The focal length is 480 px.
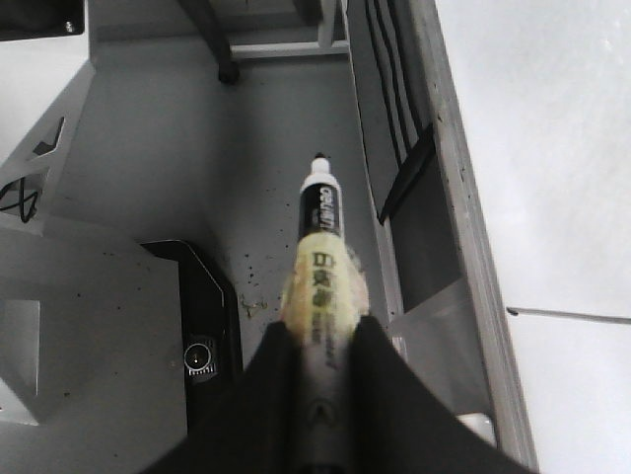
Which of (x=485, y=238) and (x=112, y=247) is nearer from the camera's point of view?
(x=485, y=238)

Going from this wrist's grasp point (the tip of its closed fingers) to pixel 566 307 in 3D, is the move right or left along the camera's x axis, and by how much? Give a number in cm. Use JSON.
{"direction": "right", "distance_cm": 13.4}

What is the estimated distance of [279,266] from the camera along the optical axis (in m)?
1.156

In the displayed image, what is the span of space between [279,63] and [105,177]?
21.57 inches

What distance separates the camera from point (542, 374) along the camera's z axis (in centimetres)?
27.0

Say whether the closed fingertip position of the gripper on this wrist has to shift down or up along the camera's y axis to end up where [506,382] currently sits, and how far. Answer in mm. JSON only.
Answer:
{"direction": "down", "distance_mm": 58}

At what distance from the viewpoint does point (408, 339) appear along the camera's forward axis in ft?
2.099

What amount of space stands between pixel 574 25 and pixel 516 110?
55 mm

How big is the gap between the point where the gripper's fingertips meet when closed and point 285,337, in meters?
0.019

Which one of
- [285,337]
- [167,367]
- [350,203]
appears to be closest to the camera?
[285,337]

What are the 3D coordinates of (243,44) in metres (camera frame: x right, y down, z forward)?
(-0.205, -0.487, 1.302)

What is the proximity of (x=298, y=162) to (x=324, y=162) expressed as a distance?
3.508 feet

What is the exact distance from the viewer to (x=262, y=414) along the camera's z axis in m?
0.075

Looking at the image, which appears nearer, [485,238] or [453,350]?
[485,238]

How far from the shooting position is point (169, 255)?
1004mm

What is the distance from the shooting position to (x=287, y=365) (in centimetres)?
9.2

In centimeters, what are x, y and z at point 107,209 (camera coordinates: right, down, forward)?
(-51.2, -4.1, 117.6)

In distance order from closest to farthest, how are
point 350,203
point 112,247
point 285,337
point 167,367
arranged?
point 285,337 < point 112,247 < point 167,367 < point 350,203

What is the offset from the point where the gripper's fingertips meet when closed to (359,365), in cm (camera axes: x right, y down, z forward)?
(0.7, -0.6, -2.6)

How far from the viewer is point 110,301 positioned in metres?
0.682

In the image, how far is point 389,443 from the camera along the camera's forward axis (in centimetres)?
6.7

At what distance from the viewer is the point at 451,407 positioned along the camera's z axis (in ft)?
1.671

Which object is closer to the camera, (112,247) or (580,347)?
(580,347)

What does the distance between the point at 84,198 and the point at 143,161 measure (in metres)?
0.165

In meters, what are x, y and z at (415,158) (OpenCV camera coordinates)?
(0.106, -0.075, 0.531)

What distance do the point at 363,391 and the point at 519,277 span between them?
0.752 ft

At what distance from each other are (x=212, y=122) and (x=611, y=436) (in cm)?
117.7
